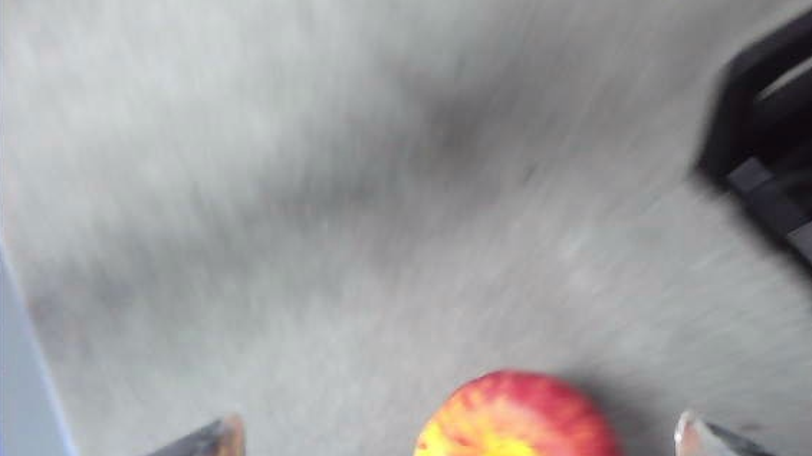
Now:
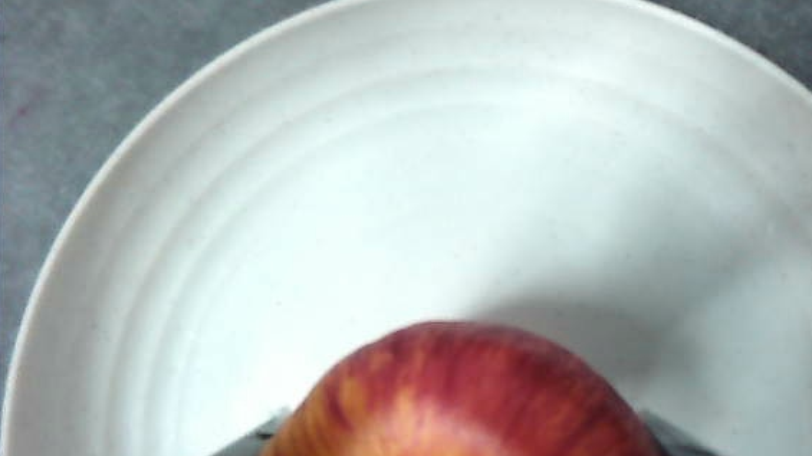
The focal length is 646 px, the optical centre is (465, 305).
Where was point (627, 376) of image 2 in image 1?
out of view
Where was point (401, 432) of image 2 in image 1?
moved
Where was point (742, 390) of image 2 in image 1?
out of view
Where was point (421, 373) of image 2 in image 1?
moved
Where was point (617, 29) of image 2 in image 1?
out of view
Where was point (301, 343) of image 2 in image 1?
out of view
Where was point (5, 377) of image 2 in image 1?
out of view
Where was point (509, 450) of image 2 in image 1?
moved
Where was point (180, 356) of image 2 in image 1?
out of view
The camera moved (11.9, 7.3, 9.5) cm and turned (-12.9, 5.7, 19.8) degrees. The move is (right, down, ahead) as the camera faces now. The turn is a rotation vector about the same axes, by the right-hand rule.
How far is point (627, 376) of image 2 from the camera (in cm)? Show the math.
In image 1: out of view, so can't triangulate
Depth: about 15.1 cm
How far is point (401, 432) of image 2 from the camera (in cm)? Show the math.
In image 1: it moved, so can't triangulate
Depth: about 8.7 cm
